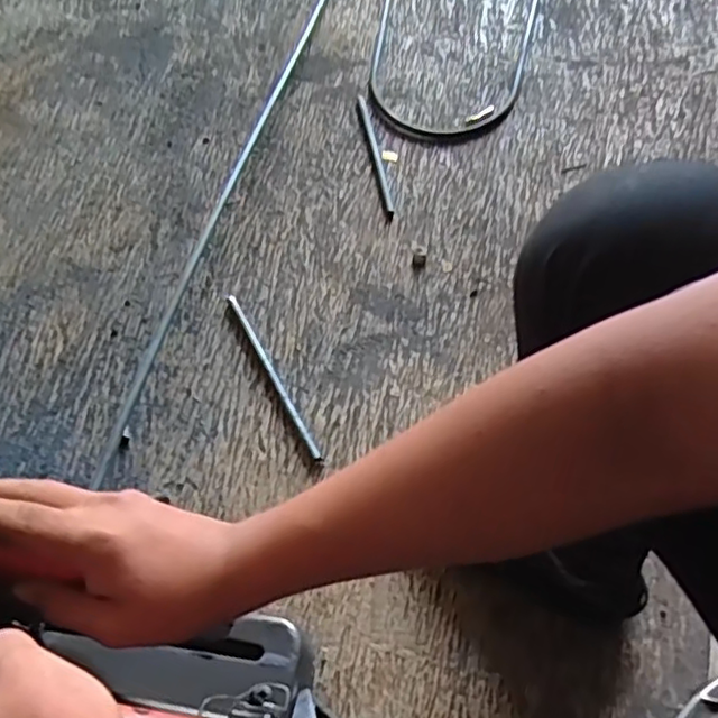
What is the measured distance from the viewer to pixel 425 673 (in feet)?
2.15

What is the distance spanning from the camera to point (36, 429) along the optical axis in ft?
2.63

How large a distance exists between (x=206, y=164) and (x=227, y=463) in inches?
18.73

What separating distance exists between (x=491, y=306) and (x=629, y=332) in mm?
612

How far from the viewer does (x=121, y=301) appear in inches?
35.38

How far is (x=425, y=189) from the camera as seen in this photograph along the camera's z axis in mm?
976

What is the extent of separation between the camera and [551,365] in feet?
0.91

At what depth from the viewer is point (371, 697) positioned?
0.64m

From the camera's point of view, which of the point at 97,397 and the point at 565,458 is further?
the point at 97,397

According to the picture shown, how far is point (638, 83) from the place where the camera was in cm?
107.4

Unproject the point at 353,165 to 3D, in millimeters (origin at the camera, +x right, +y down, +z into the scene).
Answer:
(-7, -281, 1010)

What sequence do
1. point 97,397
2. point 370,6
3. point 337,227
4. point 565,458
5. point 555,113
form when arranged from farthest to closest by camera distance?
point 370,6, point 555,113, point 337,227, point 97,397, point 565,458

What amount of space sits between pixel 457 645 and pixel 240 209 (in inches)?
24.73

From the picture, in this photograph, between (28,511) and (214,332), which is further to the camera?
(214,332)

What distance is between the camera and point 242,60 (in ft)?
3.75

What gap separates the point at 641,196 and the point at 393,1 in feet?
3.42

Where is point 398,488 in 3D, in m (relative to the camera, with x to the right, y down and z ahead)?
(0.018, 0.058, 0.314)

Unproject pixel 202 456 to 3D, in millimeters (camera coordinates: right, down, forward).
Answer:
(-176, 109, 781)

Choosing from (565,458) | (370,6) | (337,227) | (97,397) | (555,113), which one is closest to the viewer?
(565,458)

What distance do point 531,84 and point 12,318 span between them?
0.82 meters

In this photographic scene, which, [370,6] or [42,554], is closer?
[42,554]

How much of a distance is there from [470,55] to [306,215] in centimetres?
42.4

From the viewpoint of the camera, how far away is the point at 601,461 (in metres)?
0.27
